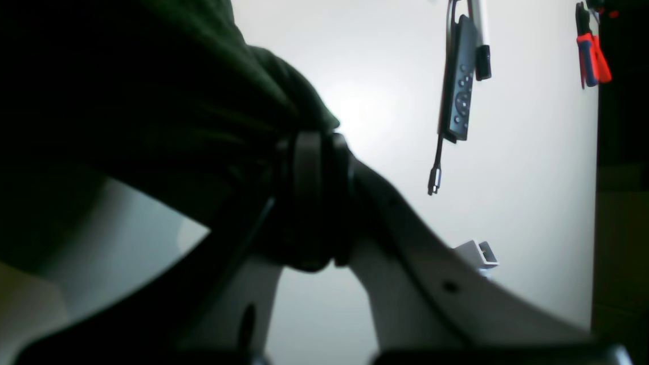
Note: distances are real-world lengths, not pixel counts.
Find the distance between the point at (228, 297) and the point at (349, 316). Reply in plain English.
The distance from the point at (228, 297) to the point at (349, 316) is 9.1 inches.
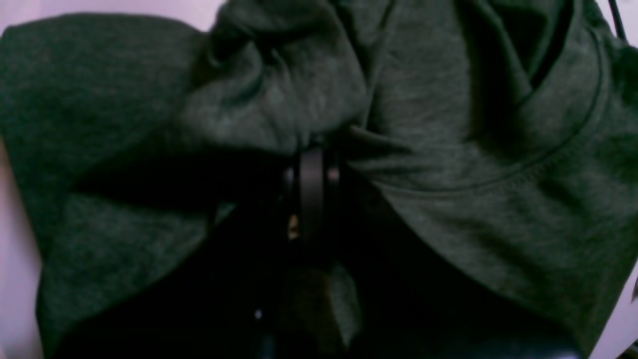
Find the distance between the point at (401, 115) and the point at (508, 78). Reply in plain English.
The distance from the point at (401, 115) to the point at (508, 78) is 2.5 inches.
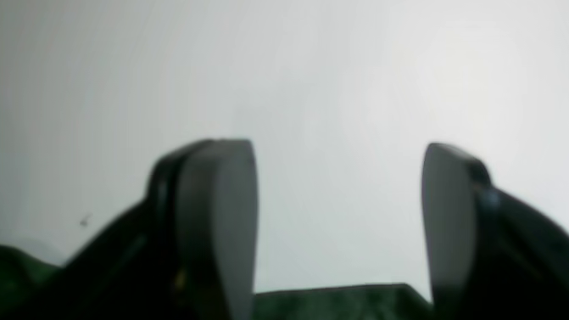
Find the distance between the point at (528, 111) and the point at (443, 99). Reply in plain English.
The distance from the point at (528, 111) to the point at (443, 99) is 1.7 inches.
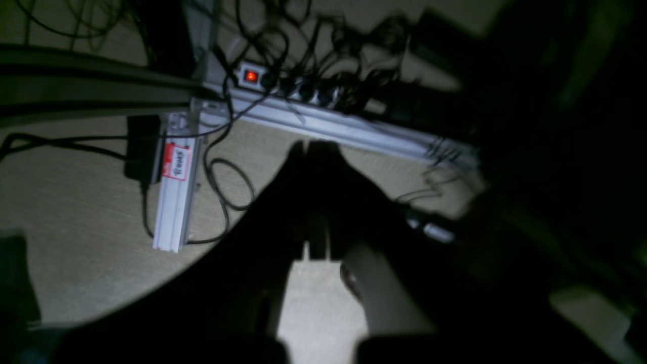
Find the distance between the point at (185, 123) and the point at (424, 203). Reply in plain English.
The distance from the point at (185, 123) to the point at (424, 203) is 24.5 inches.
